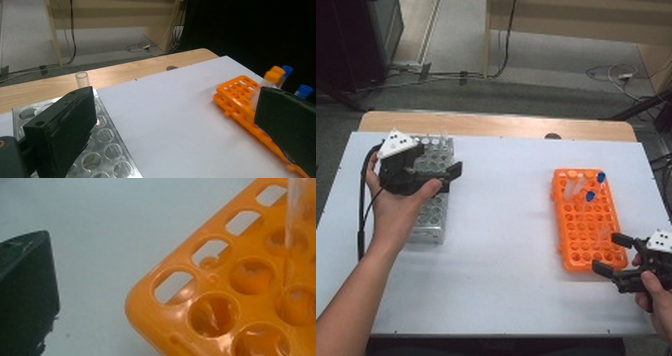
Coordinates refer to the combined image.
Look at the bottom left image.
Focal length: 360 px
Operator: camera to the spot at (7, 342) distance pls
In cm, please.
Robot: 7.7 centimetres
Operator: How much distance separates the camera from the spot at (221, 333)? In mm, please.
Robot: 138 millimetres
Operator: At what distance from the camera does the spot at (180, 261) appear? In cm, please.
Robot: 15.6 centimetres
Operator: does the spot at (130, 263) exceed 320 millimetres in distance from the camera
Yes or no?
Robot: no
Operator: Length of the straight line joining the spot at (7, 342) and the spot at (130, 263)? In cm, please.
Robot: 16.2 centimetres
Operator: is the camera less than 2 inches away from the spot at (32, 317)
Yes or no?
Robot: no
